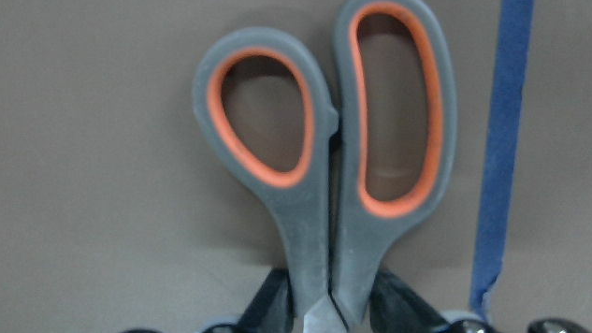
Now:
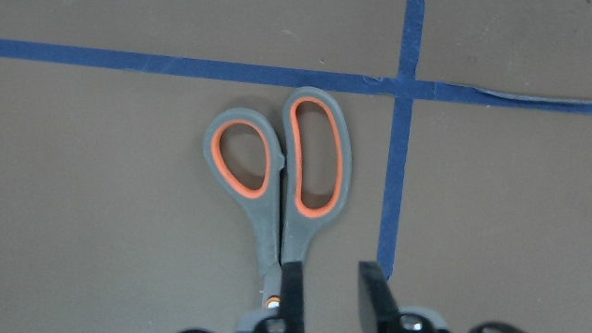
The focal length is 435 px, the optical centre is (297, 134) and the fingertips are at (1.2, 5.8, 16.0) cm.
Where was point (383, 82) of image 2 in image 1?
out of view
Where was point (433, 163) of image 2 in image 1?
[571, 81]
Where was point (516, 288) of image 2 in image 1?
out of view
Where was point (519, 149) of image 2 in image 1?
out of view
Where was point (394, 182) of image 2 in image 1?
[503, 121]
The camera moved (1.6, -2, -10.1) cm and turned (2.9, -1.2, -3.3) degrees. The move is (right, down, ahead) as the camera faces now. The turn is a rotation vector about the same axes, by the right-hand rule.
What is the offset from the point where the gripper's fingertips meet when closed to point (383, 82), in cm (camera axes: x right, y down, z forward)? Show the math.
Same point in image 1: out of view, so can't triangulate
Depth ≈ 23.2 cm
Right of the camera = (x − centre x) × depth / focal length = (383 − 297) × 23.2 / 435 = 4.6 cm
Down from the camera = (y − centre y) × depth / focal length = (82 − 134) × 23.2 / 435 = -2.8 cm
Offset = (right, down, depth) − fingertips = (4.6, -2.8, 23.2) − (1.2, 5.8, 16.0) = (3.4, -8.6, 7.2) cm
Between the fingers? no
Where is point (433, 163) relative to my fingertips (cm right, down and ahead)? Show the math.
Same point in image 1: (571, 81)
Lens distortion: small
Corrected for the turn = (571, 81) rotated by (-2.9, 1.2, 3.3) degrees = (585, 119)
Shift in x = 585 − 433 = 152 px
Pixels from centre = 585 − 297 = 288 px
Depth = (focal length × move right − pixels from centre × move ahead) / shift = (435 × 1.6 − 288 × (-10.1)) / 152 = (696 − (-2908.8)) / 152 = 3604.8 / 152 = 23.7 cm
Right of the camera = (x − centre x) × depth / focal length = (433 − 297) × 23.7 / 435 = 7.4 cm
Down from the camera = (y − centre y) × depth / focal length = (163 − 134) × 23.7 / 435 = 1.6 cm
Offset = (right, down, depth) − fingertips = (7.4, 1.6, 23.7) − (1.2, 5.8, 16.0) = (6.2, -4.2, 7.7) cm
Between the fingers? no
